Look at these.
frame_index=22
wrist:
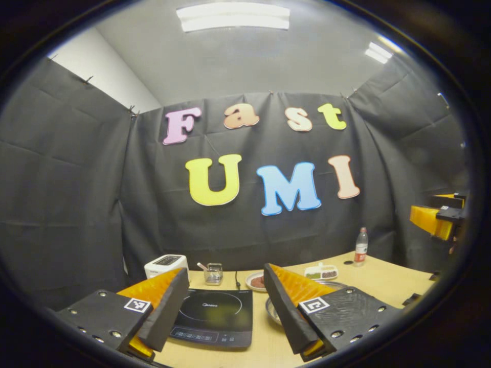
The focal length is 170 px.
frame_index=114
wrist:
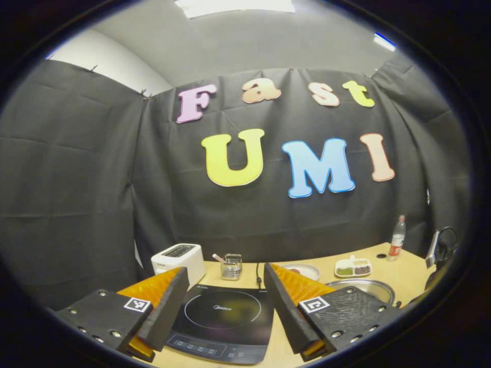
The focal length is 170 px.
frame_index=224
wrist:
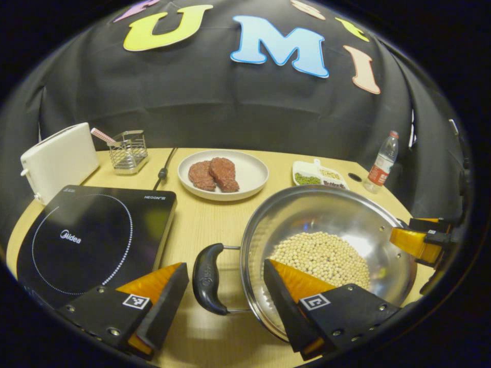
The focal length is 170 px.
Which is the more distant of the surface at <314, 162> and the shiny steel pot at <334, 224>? The surface at <314, 162>
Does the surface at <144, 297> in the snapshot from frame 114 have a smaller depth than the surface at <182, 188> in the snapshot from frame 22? Yes
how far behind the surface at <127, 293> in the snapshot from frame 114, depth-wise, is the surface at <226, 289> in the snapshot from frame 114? 0.376 meters
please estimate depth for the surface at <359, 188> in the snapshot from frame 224 0.436 meters
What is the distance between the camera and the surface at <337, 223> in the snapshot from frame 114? 0.748 meters
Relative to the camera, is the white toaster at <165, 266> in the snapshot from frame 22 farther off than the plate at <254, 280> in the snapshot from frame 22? No
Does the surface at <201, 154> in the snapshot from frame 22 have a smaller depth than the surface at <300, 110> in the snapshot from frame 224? No
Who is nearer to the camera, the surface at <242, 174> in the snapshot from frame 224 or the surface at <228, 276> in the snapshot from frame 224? The surface at <228, 276> in the snapshot from frame 224
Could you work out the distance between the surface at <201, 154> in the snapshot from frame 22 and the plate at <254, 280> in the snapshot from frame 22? 0.916 meters
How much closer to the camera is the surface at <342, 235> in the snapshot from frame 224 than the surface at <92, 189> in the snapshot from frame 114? 0.377 meters
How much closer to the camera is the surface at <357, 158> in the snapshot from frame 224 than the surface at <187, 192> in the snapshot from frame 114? 0.228 meters
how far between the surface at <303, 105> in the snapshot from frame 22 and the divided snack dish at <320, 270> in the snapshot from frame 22 1.313 meters
